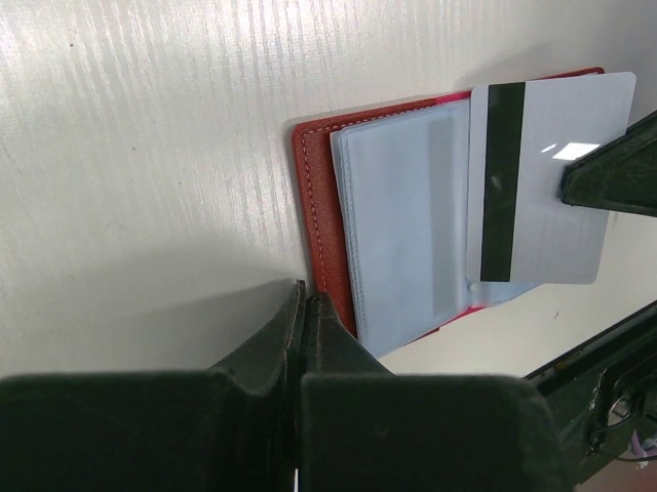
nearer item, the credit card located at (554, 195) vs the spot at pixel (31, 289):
The spot at pixel (31, 289)
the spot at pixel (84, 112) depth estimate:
4.1 inches
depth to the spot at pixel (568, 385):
10.9 inches
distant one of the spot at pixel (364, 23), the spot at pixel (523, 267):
The spot at pixel (523, 267)
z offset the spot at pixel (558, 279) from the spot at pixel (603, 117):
1.1 inches
